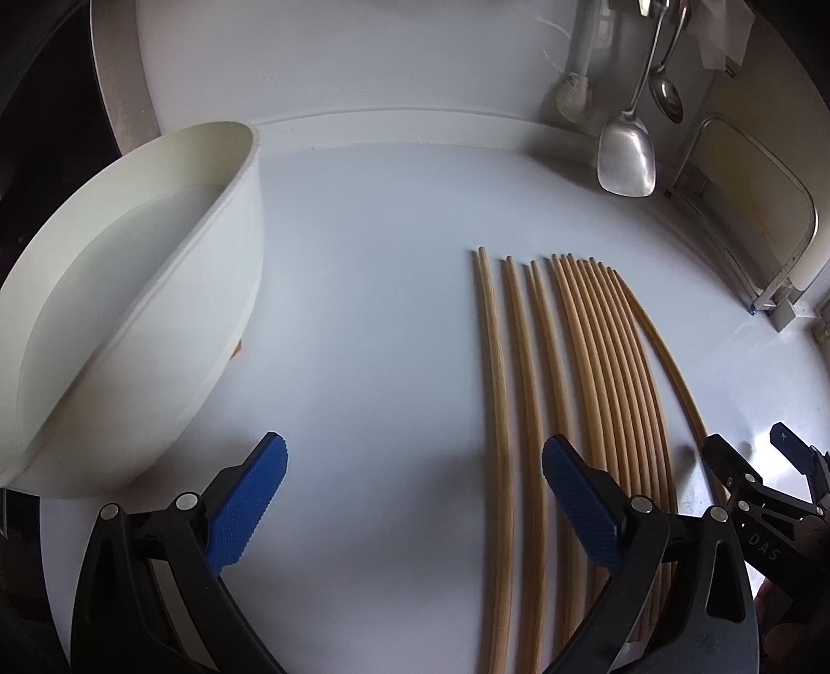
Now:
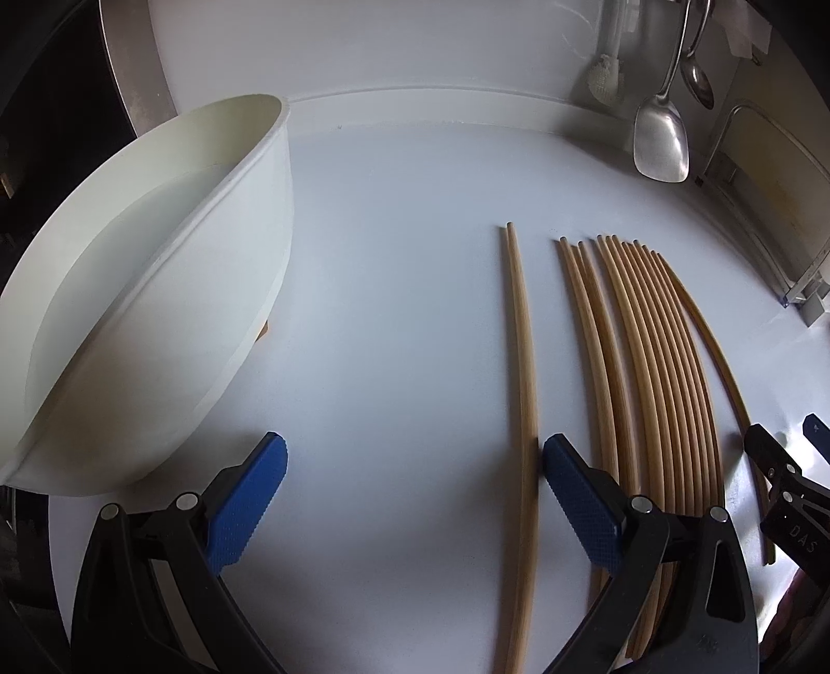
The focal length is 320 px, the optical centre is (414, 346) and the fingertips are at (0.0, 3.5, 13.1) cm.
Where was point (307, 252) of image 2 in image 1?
[278, 273]
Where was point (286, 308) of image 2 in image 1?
[261, 324]
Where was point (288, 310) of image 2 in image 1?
[263, 326]
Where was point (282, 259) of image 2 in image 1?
[254, 282]
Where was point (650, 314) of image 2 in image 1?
[600, 330]
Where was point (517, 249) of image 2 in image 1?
[489, 271]
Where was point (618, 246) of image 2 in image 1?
[572, 263]
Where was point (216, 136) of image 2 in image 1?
[193, 159]
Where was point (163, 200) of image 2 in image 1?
[147, 219]
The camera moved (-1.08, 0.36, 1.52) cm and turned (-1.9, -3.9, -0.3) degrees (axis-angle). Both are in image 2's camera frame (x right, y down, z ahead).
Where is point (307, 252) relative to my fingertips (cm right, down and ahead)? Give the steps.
In image 1: (278, 273)
Lens distortion: too large to triangulate
Depth ≈ 16.9 cm
Right of the camera ≈ -6.1 cm
Down from the camera ≈ -5.4 cm
From the fingertips = (right, down, depth) - fingertips = (-6.1, -5.4, 16.9) - (0.0, 3.5, 13.1) = (-6.1, -8.9, 3.8) cm
Between the fingers? no
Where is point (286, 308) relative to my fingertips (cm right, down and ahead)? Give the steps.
In image 1: (261, 324)
Lens distortion: small
With the camera's turn undone = (261, 324) rotated by (1.9, 3.9, 0.3) degrees = (287, 313)
Shift in y = 313 - 308 = 5 px, too small to triangulate
Depth ≈ 14.9 cm
Right of the camera ≈ -6.3 cm
Down from the camera ≈ -1.9 cm
From the fingertips = (right, down, depth) - fingertips = (-6.3, -1.9, 14.9) - (0.0, 3.5, 13.1) = (-6.3, -5.4, 1.8) cm
Between the fingers? no
